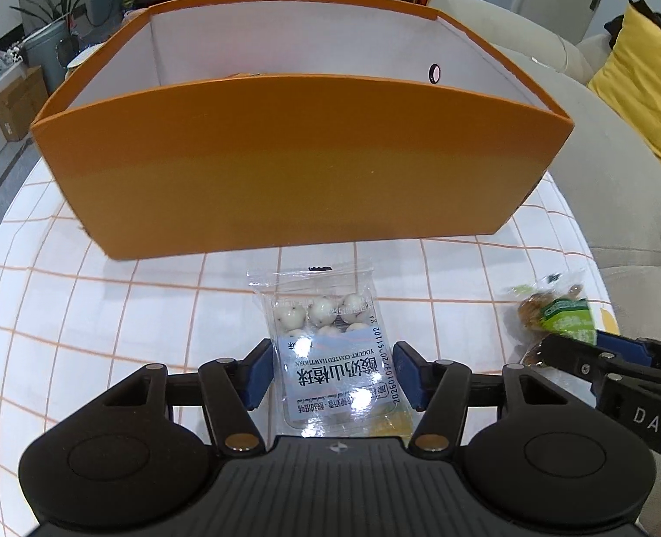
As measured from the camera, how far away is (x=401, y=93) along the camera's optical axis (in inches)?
4.74

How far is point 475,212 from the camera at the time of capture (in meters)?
0.205

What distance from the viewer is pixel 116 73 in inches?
6.51

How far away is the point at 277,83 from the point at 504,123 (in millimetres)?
115

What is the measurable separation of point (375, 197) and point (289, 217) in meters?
0.050

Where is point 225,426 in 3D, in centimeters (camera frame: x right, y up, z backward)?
(-2.4, -3.6, -6.6)

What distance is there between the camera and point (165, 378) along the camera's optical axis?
0.277ft

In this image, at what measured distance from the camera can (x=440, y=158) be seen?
0.513 feet

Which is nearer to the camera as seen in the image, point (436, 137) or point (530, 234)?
point (436, 137)

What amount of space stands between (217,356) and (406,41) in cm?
34.0

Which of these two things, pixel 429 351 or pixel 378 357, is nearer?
pixel 378 357

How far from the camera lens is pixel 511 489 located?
0.135 feet

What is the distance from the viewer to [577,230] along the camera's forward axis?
26.3 cm

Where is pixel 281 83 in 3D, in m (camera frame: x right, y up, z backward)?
(-0.019, 0.071, -0.110)

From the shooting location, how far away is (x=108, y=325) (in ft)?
0.538

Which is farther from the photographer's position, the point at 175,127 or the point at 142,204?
the point at 142,204

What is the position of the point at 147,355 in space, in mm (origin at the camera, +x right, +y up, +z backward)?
(-105, -49, -159)

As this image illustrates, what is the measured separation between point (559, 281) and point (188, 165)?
8.72 inches

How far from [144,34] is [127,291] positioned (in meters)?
0.232

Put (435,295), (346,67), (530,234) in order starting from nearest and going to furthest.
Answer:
(435,295)
(530,234)
(346,67)

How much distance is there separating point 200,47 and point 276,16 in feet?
0.265

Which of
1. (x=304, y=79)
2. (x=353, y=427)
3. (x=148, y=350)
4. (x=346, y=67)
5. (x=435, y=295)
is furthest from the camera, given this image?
(x=346, y=67)

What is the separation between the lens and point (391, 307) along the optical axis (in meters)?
0.194
